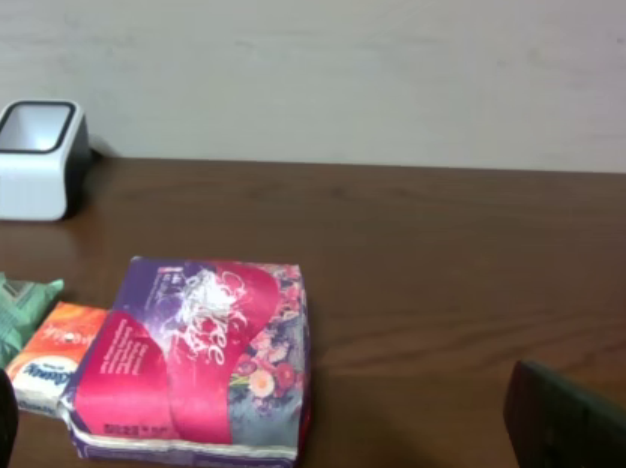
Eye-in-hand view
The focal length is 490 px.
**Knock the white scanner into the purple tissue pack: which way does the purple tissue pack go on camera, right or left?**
right

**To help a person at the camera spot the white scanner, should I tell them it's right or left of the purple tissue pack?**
left

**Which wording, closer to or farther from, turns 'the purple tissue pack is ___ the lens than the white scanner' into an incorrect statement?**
farther from

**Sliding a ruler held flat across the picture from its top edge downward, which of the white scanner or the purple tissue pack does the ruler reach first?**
the white scanner

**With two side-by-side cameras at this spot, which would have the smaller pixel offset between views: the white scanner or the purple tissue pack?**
the white scanner

